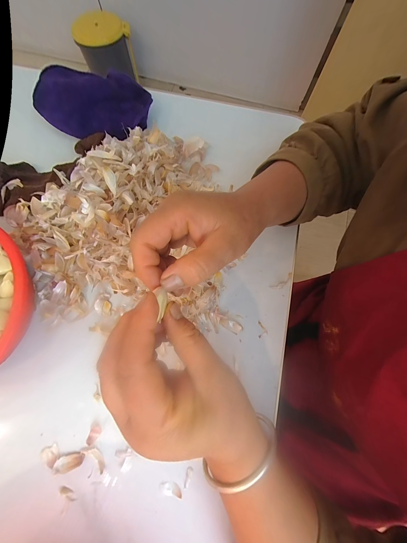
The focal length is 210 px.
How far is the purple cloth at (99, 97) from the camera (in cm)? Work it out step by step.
Opposite edges: (32, 96), (149, 111)
Actual size ≈ 17.5 cm
Size in pixels = √((149 - 32)² + (111 - 96)²) = 118 px
Distance from the camera = focal length · actual size / size in pixels = 210 · 17.5 / 118 = 31.1 cm
